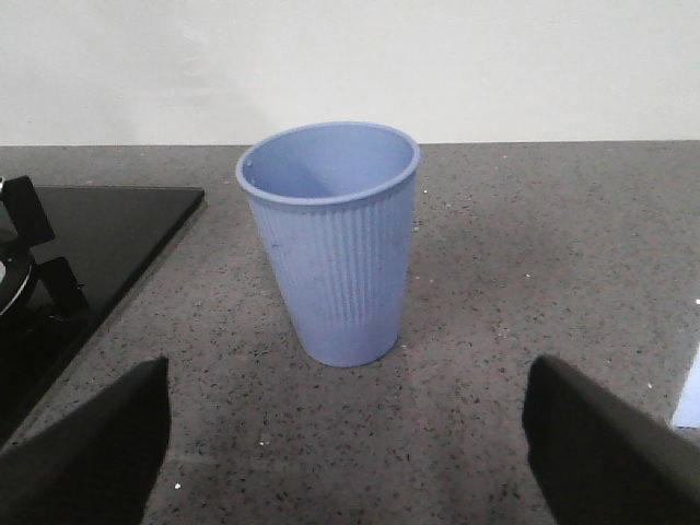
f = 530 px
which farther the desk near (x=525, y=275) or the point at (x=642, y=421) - the desk near (x=525, y=275)
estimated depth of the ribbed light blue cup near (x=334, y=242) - 21.5 cm
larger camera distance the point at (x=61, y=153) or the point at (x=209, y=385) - the point at (x=61, y=153)
